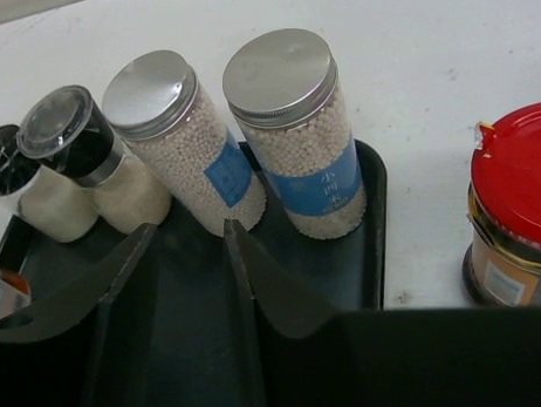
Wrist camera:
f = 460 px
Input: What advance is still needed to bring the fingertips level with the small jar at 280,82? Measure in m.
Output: 0.099 m
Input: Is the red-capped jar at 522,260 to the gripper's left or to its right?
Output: right
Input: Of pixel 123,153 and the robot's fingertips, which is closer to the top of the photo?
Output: pixel 123,153
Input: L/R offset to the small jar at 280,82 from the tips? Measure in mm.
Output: 42 mm to the right
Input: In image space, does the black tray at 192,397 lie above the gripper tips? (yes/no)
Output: no
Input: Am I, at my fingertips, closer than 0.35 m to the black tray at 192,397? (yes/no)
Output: yes
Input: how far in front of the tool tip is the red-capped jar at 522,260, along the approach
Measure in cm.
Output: 0.6 cm
